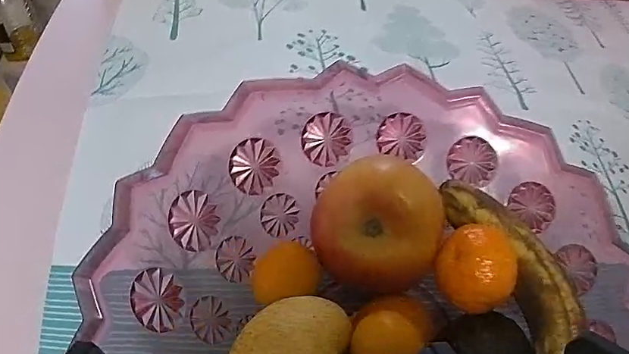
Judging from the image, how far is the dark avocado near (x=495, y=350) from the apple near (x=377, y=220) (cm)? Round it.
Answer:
~8 cm
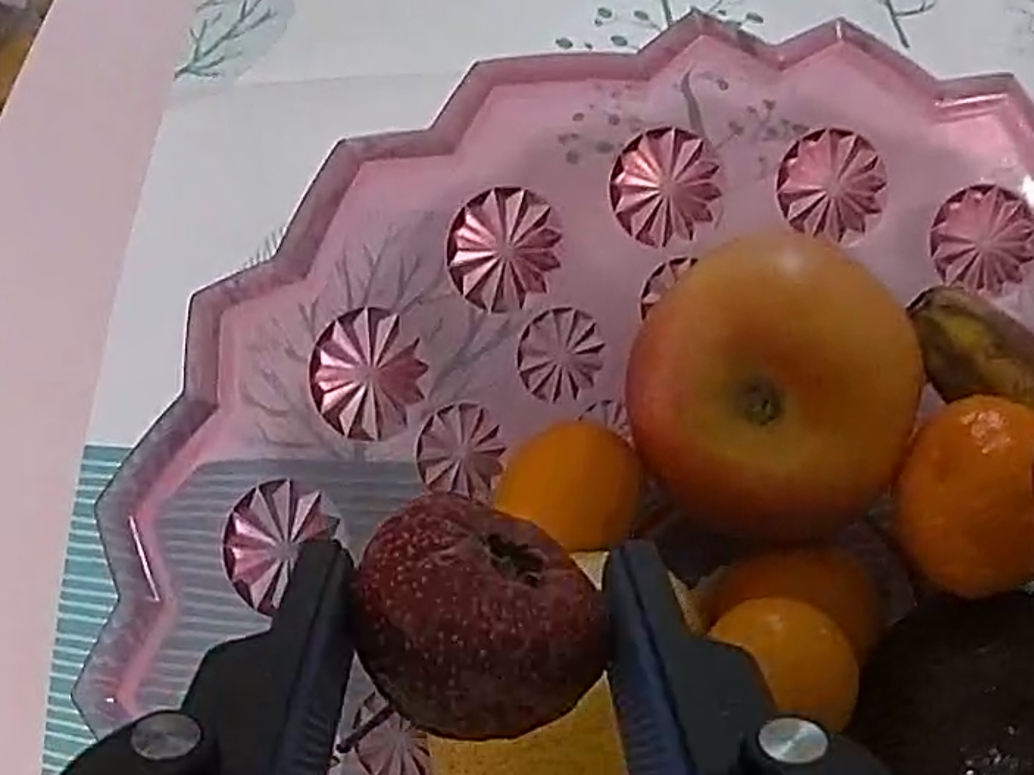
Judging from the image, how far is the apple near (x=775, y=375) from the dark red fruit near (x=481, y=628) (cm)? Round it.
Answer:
~9 cm
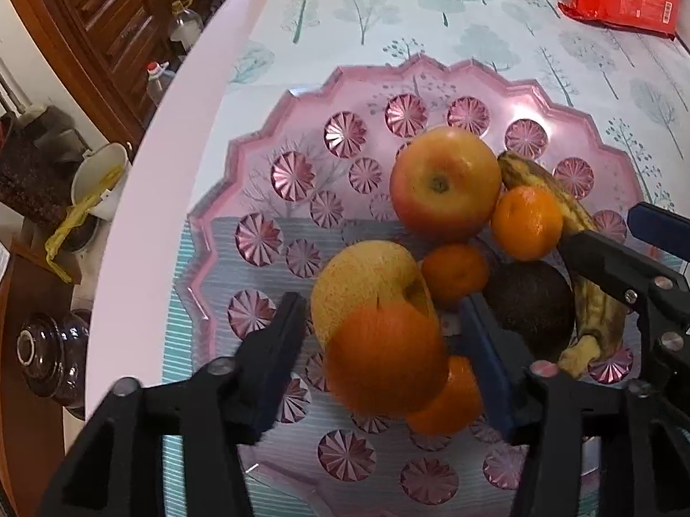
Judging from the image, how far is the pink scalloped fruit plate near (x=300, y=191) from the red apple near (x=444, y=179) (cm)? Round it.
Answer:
~8 cm
